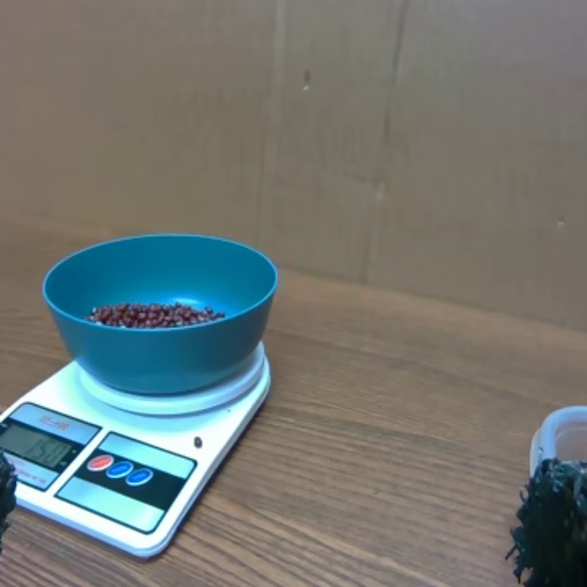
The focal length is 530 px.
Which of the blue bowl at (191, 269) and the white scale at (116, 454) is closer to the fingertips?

The white scale.

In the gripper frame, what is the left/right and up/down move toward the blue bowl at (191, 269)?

Left by 7.4 cm; down by 10.5 cm.

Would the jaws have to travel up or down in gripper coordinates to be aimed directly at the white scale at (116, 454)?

Down.

